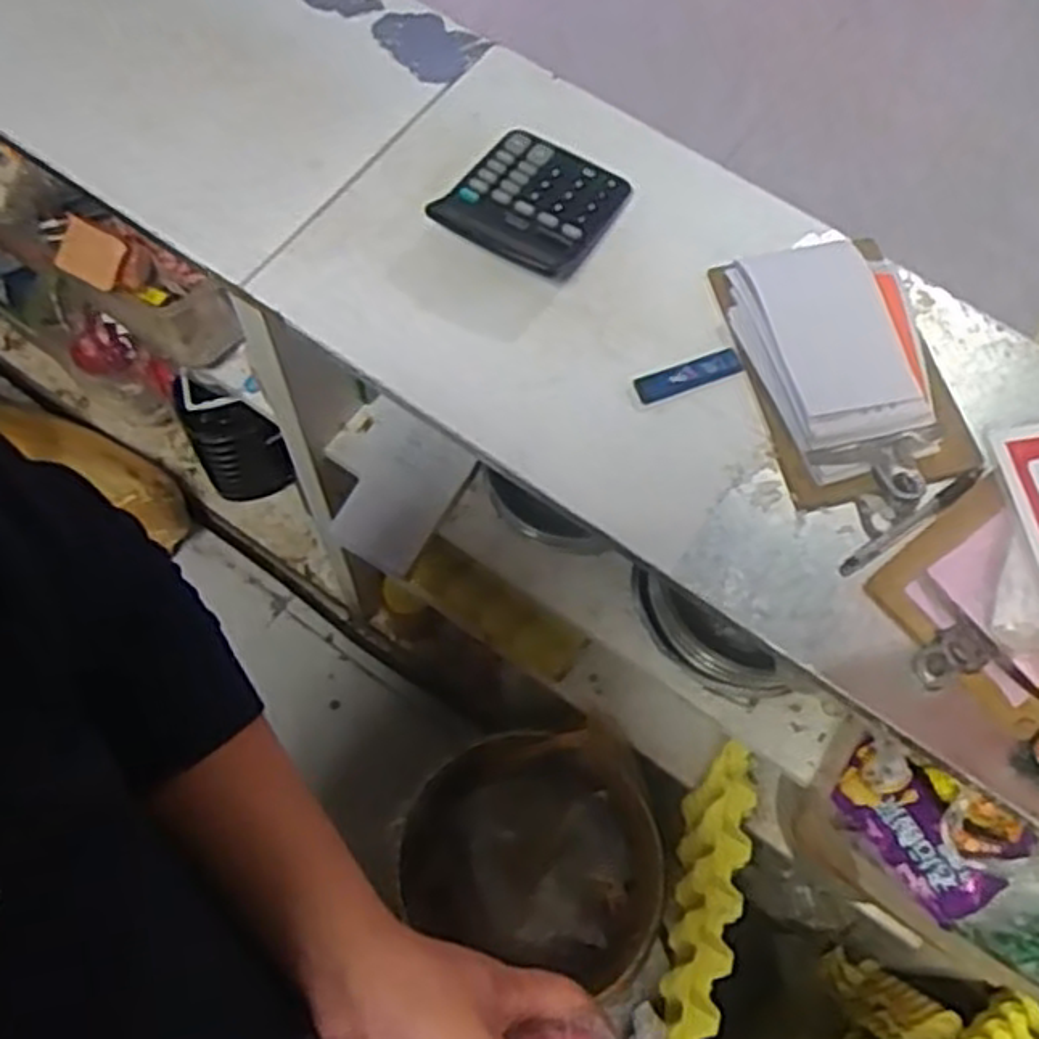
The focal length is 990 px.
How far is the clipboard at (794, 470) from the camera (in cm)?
74.4
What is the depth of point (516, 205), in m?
0.780
